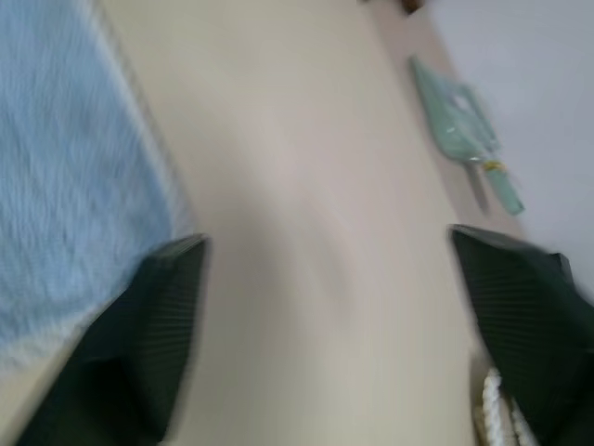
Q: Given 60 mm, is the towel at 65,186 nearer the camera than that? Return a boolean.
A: false
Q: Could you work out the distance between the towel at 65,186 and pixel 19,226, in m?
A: roughly 0.021 m
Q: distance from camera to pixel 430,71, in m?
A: roughly 0.462 m
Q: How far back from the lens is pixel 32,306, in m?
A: roughly 0.111 m
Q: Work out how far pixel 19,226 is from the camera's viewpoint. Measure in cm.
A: roughly 11.6 cm
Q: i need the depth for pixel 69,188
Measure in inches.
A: roughly 5.2 in
